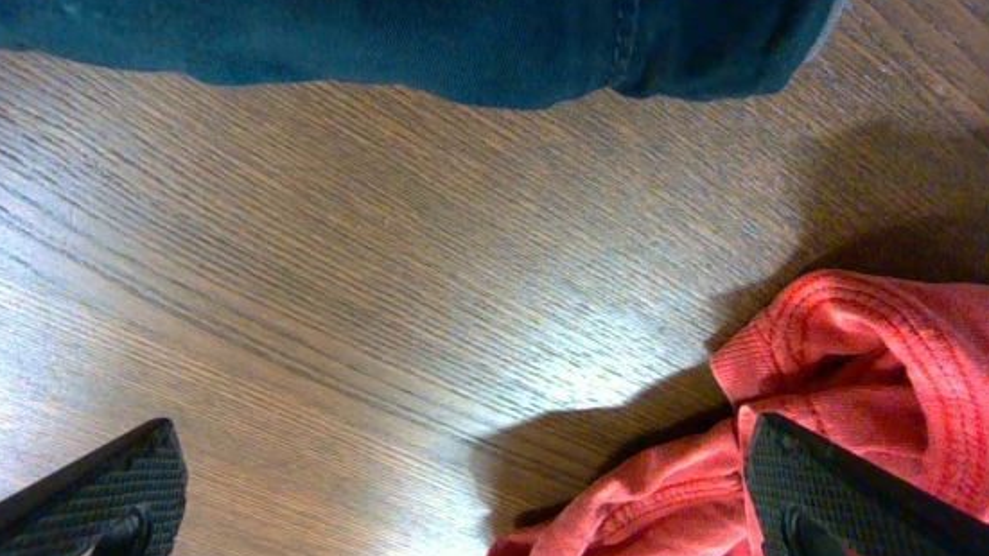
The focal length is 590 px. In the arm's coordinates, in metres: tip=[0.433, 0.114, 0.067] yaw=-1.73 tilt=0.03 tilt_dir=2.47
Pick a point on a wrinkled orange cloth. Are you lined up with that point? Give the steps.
Wrinkled orange cloth: pixel (896, 363)
Going straight down, the gripper lands at: (471, 236)
Offset right in the picture ≈ 0.116 m
Offset up in the picture ≈ -0.027 m
Picture right, in the arm's axes = (cos(yaw), sin(yaw)) = (cos(-1.73), sin(-1.73)) = (-0.159, -0.987)
Picture up, in the arm's axes = (-sin(yaw), cos(yaw)) = (0.987, -0.159)
Move = offset right × picture right + offset up × picture up = 0.116 × (-0.159, -0.987) + (-0.027) × (0.987, -0.159) = (-0.045, -0.110) m
New position = tip + move = (0.433, 0.114) + (-0.045, -0.110) = (0.388, 0.004) m
Length of the move = √((-0.045)² + (-0.110)²) = 0.119 m
Lined up (within 0.02 m)? 0.119 ≥ 0.02, so no
